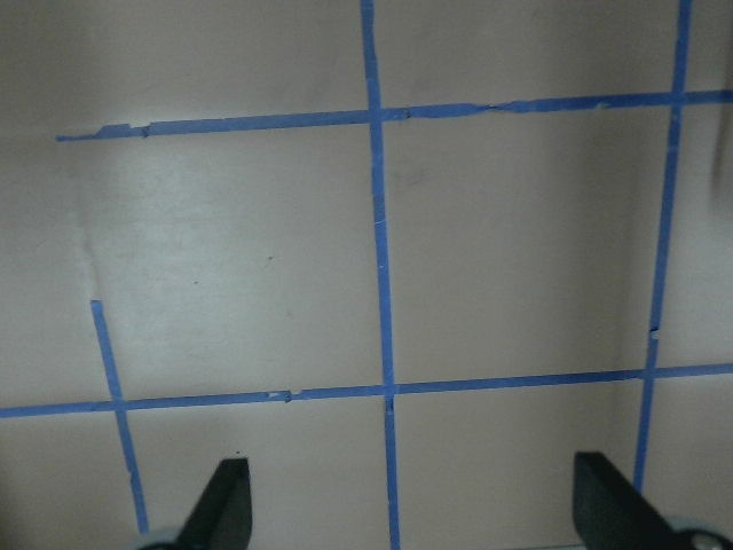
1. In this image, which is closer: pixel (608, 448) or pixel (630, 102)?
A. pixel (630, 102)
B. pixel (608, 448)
A
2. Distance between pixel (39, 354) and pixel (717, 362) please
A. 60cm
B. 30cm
A
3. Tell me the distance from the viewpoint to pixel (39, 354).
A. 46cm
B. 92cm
A
